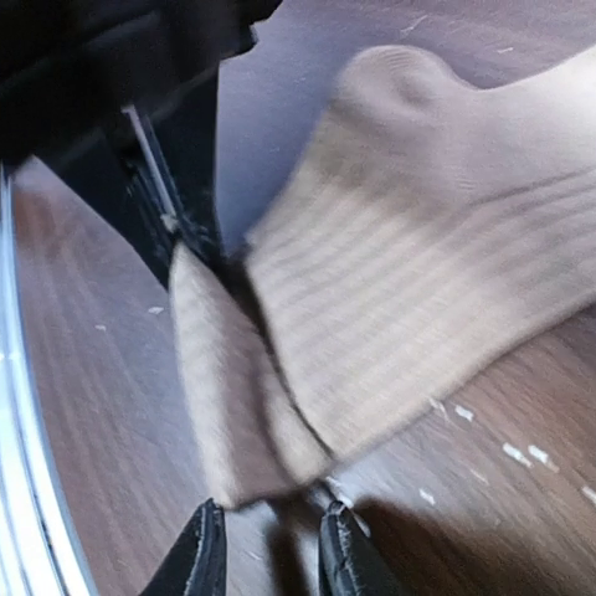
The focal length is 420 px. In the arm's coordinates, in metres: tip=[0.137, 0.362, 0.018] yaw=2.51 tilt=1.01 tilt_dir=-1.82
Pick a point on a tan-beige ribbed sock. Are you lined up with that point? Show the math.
Tan-beige ribbed sock: at (451, 217)
Going straight down, the gripper lands at: (295, 518)
Gap right in the picture ≈ 0.054 m
Gap up in the picture ≈ 0.075 m
Picture right, in the arm's axes = (cos(yaw), sin(yaw)) = (cos(2.51), sin(2.51)) = (-0.807, 0.590)
Picture up, in the arm's axes = (-sin(yaw), cos(yaw)) = (-0.590, -0.807)
Move = gap right * picture right + gap up * picture up = 0.054 * (-0.807, 0.590) + 0.075 * (-0.590, -0.807) = (-0.088, -0.029) m
Goal = tip + move = (0.137, 0.362) + (-0.088, -0.029) = (0.049, 0.333) m
Length of the move = sqrt((-0.088)^2 + (-0.029)^2) = 0.093 m
Lined up (within 0.02 m)? 0.093 >= 0.02, so no
